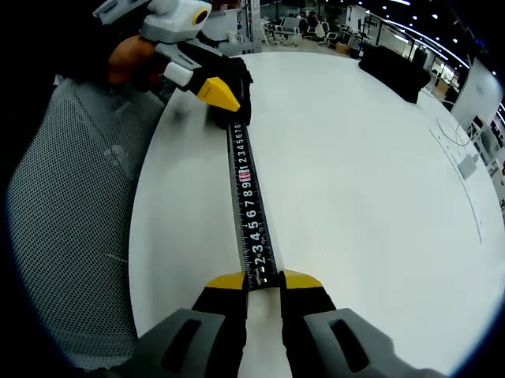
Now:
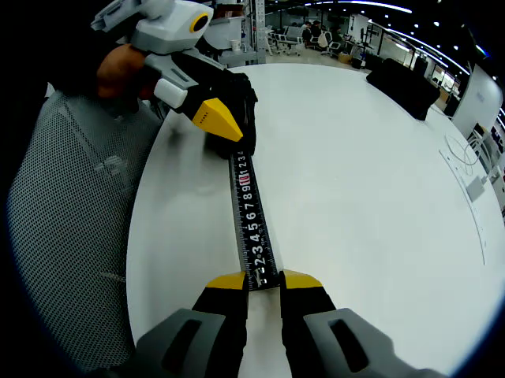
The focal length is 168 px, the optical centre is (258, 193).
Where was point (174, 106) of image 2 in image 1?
[182, 84]
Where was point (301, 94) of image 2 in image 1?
[295, 79]
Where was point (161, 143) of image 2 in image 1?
[165, 124]
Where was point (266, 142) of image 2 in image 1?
[262, 118]
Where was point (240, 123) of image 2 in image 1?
[237, 96]
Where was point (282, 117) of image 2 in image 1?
[278, 98]
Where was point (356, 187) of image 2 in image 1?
[345, 154]
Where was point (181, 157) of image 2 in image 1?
[185, 133]
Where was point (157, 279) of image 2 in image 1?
[162, 241]
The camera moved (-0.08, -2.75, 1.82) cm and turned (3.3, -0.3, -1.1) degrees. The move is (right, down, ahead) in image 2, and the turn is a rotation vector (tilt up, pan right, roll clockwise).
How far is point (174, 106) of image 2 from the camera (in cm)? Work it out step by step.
Same point in image 1: (182, 84)
Lens distortion: too large to triangulate
Depth by eye ≈ 12.9 cm
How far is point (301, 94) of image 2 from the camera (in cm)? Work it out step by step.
Same point in image 1: (295, 79)
Lens distortion: too large to triangulate
Depth by eye ≈ 27.9 cm
